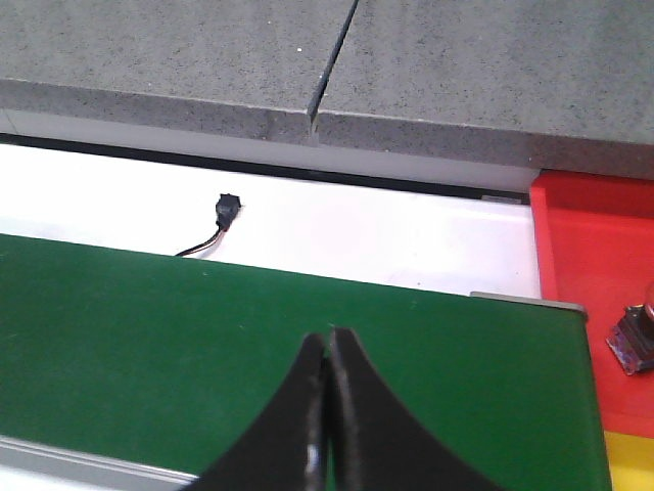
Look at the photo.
> if the hand moves 20 cm straight ahead, does it still fall short of the red tray @ (598, 277)
Return JSON.
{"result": true}
> Should the jaws be shifted right to match up with the green belt @ (204, 327)? Return JSON.
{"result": false}
> Should the end effector go left or right so it's aligned with the red tray @ (598, 277)? Return JSON.
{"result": "right"}
> Along the direction of approach, how far does the green belt @ (204, 327) lie ahead of the tips, in centimetres? Return JSON.
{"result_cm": 20.3}
